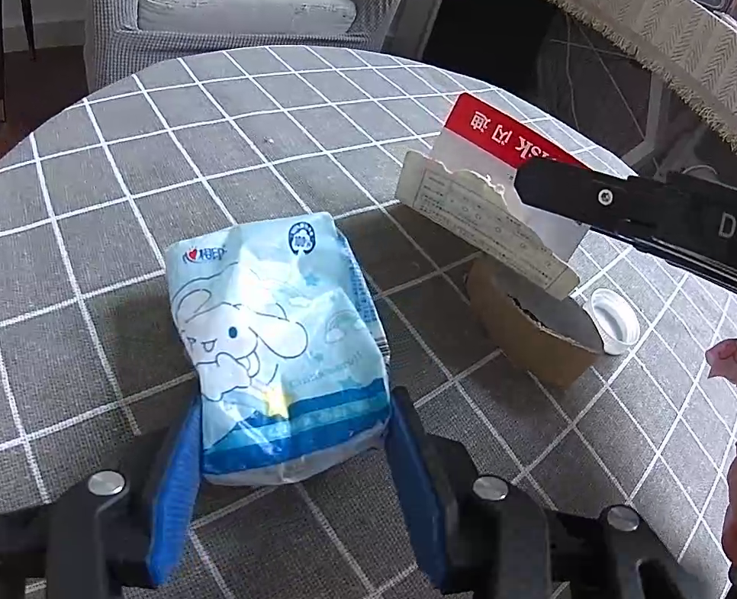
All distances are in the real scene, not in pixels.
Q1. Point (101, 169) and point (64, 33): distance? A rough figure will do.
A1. 1499 millimetres.

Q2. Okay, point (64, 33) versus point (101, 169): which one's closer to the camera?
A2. Point (101, 169).

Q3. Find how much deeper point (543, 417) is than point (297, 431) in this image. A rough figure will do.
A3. 52 millimetres.

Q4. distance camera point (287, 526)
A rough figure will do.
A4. 114 millimetres.

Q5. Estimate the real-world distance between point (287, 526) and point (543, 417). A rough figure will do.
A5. 100 millimetres.

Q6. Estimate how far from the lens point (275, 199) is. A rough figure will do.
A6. 189 millimetres.

